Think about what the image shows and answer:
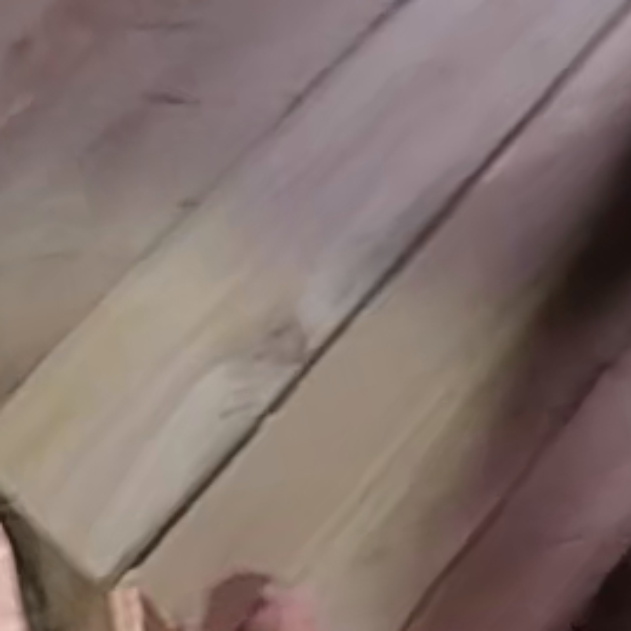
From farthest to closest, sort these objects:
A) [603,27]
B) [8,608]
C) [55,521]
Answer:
[8,608]
[603,27]
[55,521]

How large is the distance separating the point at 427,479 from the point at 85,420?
0.17 metres

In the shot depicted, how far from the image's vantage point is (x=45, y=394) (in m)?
0.66

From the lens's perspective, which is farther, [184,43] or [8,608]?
[8,608]

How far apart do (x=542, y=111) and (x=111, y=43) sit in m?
0.23

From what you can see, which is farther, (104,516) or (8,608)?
(8,608)

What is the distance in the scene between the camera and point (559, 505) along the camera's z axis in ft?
2.12

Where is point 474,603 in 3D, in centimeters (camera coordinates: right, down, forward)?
(7.7, 13.9, 63.2)

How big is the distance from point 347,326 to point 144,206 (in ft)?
0.41

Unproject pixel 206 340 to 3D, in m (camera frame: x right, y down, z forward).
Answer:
(-0.055, 0.013, 0.671)

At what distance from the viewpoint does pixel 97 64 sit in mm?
720

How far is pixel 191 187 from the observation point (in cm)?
69.7

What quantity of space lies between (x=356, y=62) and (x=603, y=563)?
293 mm

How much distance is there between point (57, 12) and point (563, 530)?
0.39 meters

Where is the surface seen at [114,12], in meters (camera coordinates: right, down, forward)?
(-0.109, -0.163, 0.728)

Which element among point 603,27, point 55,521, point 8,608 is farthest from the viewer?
point 8,608

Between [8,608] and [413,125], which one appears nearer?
[413,125]

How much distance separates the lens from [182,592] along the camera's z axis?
0.64m

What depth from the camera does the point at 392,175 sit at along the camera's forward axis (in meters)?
0.69

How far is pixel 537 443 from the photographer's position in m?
0.65

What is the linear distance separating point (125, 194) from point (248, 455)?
6.07 inches

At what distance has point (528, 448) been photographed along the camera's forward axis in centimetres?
65.3

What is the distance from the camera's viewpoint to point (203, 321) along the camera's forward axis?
67.4 cm
